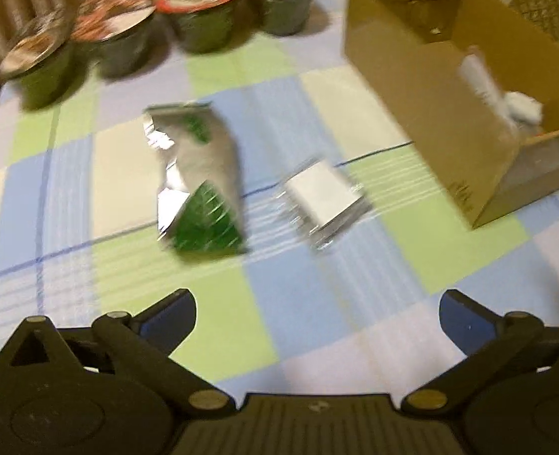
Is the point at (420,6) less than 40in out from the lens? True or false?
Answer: True.
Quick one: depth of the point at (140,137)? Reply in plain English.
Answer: From where the picture was taken, the point at (140,137) is about 15.3in away.
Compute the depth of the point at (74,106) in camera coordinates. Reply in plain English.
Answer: The point at (74,106) is at a depth of 16.7in.
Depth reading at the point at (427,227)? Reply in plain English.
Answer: Looking through the camera, the point at (427,227) is about 12.4in away.
